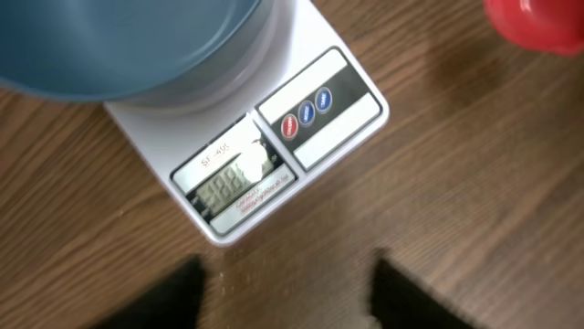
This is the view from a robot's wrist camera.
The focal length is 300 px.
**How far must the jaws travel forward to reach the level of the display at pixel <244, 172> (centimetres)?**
10.4 centimetres from the fingertips.

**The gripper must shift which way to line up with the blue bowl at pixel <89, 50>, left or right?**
From what I can see, left.

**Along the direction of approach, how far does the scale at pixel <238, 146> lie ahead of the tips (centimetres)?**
Approximately 11.0 centimetres.

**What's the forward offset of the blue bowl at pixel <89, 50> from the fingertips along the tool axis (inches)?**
About 4.7 inches.

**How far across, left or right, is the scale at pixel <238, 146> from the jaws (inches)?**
Best guess: 1.4 inches to the left.

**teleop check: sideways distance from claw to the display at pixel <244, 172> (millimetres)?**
For the display at pixel <244, 172>: 32 millimetres to the left.

